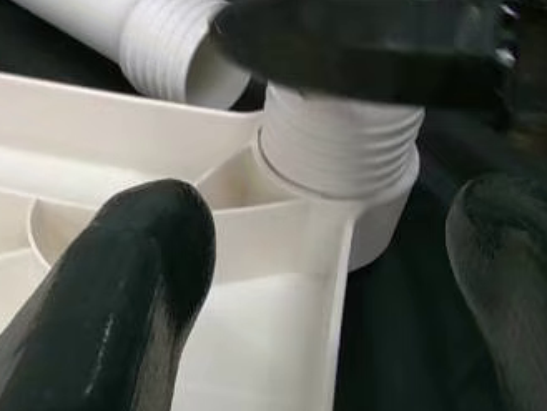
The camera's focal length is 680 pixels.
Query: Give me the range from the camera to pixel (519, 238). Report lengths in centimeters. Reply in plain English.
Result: Looking through the camera, pixel (519, 238) is about 7.9 cm away.
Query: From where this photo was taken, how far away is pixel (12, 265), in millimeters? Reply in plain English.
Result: The estimated depth of pixel (12, 265) from the camera is 193 mm.
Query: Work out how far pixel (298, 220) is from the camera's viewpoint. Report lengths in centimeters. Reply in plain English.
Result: The distance from the camera to pixel (298, 220) is 22.3 cm.
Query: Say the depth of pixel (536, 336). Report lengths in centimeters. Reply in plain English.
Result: Measured from the camera, pixel (536, 336) is 7.4 cm away.
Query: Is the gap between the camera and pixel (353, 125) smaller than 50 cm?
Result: Yep.
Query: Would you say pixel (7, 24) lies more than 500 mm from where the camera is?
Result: Nope.
